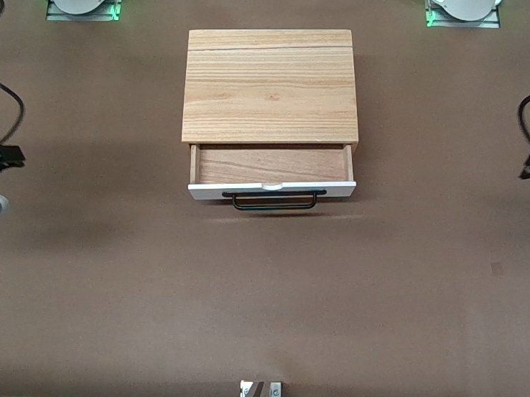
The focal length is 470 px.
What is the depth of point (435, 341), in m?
0.999
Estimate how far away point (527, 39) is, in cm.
124.1
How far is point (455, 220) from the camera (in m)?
1.085
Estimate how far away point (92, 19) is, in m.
1.279
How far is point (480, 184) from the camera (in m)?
1.113
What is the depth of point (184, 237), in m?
1.074
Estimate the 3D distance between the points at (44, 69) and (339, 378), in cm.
103.8
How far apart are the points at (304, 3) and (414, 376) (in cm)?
95.7
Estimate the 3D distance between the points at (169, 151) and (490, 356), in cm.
84.9
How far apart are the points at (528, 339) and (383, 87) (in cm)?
66.2
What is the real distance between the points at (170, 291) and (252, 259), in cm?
19.4
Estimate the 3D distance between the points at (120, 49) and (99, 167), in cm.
33.0
